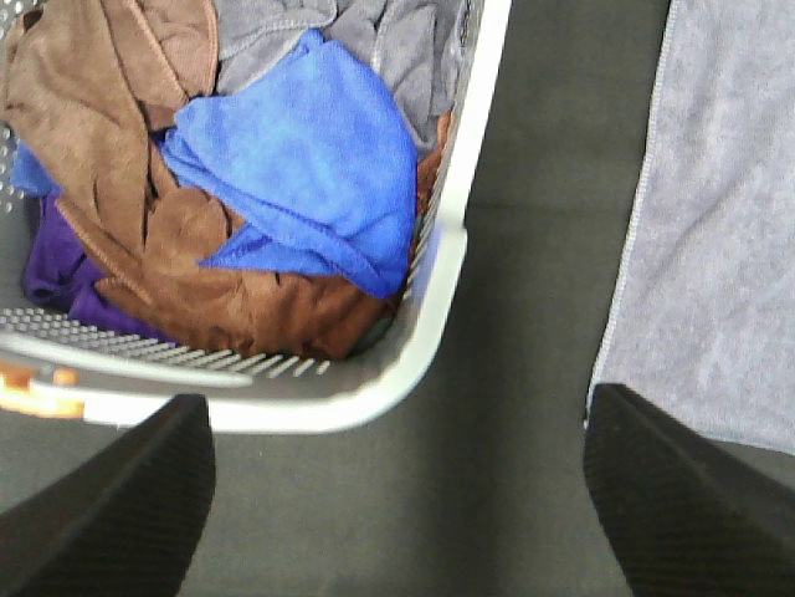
(1) Determine the axial distance between the fingertips and the blue cloth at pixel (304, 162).
Solution: 25.2 cm
(2) Does the extended centerline of the gripper come within 2.1 cm of the blue cloth? Write 1 for yes and 0 for no.
Solution: 0
